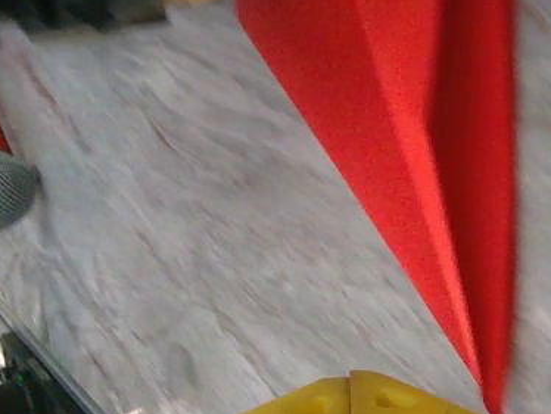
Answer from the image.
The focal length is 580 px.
Kindly provide the distance between the spot at pixel column 156, row 299 and the spot at pixel column 267, row 125. I need it in inches. Leave out the unit. Answer: 5.0
How far does the spot at pixel column 105, row 68 sit from the spot at pixel column 27, row 78? I need it in inches. Leave out the unit. Answer: 5.2
Depth comparison between the spot at pixel column 267, row 125 and the spot at pixel column 27, row 78: which is farther? Answer: spot at pixel column 27, row 78
